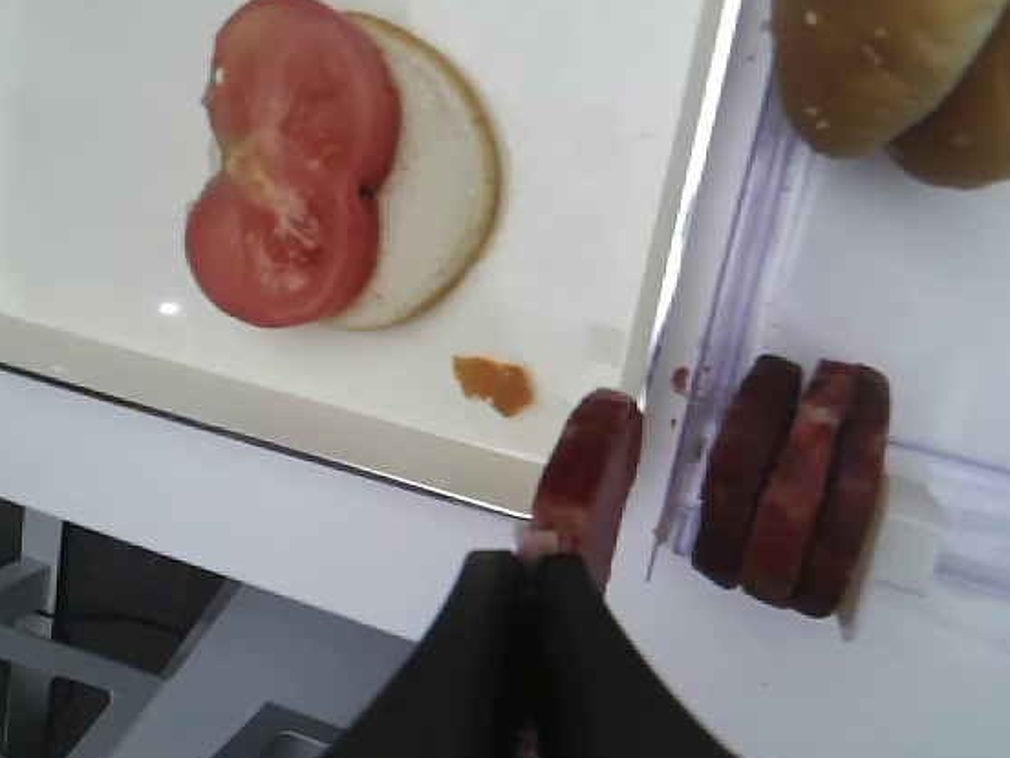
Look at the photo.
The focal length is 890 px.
The tomato slice at pixel (280, 257): how long? approx. 2.3 in
The tomato slice at pixel (280, 257) and the tray at pixel (74, 66): distance? approx. 4.1 in
Before the grasp: does the tomato slice at pixel (280, 257) fit within a 0.8 in grip aperture? (yes/no) no
